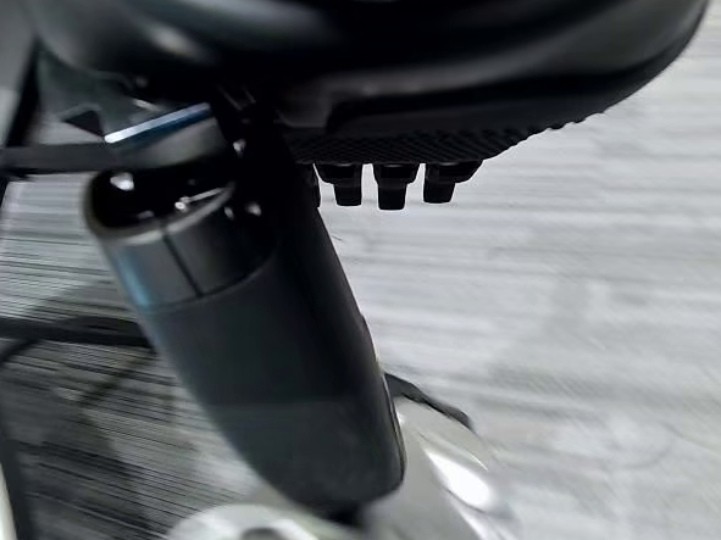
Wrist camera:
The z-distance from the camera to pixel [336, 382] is 74 mm.
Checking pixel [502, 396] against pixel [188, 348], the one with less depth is pixel [188, 348].
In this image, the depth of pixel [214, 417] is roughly 72 mm.
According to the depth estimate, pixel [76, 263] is 849 mm from the camera.
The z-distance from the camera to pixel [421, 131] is 72 mm.
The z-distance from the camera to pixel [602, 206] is 601 mm.
